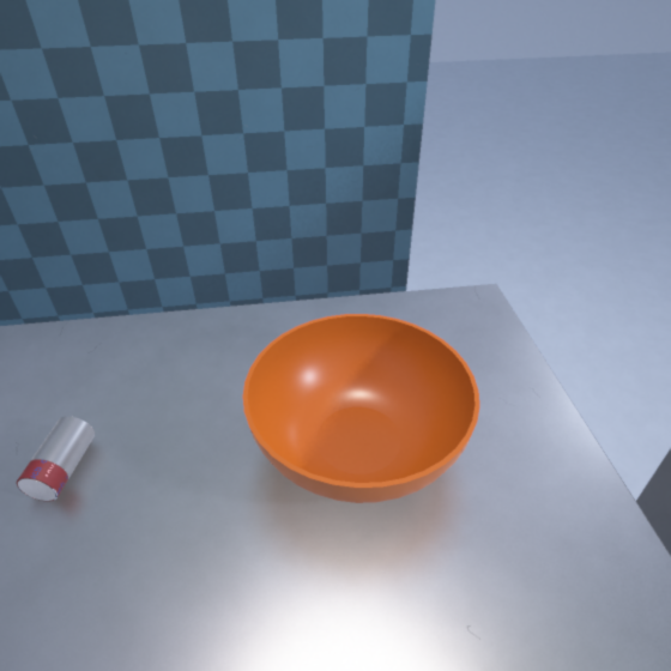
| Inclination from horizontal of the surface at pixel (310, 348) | 70 deg |
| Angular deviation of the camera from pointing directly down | 49 deg |
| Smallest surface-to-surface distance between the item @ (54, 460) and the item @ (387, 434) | 11.5 cm |
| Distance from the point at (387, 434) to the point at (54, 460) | 21.9 cm |
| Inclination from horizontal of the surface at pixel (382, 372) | 48 deg |
